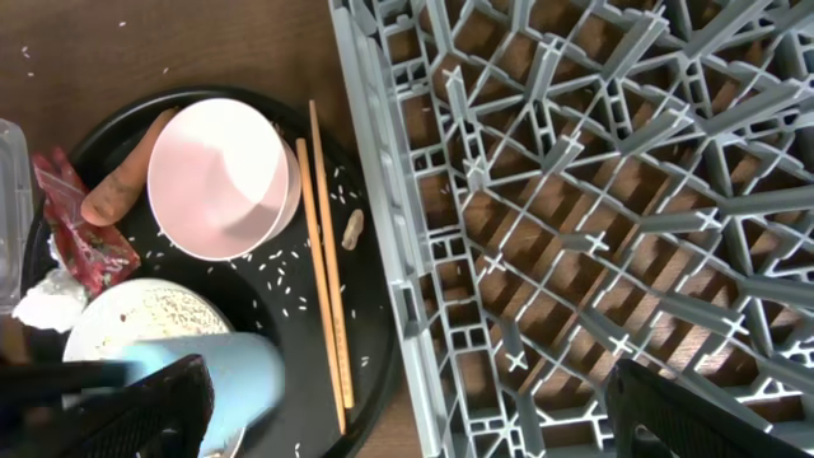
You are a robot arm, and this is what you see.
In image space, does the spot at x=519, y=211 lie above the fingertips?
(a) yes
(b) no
(a) yes
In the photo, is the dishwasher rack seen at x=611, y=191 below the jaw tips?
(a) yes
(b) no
(b) no
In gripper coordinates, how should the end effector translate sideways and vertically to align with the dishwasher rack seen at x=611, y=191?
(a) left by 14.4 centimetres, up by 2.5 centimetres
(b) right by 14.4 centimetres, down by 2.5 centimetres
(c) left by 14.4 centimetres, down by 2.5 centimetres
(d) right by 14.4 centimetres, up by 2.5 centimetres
(b) right by 14.4 centimetres, down by 2.5 centimetres
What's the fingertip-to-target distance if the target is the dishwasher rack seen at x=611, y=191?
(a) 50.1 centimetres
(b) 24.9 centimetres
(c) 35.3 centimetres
(b) 24.9 centimetres
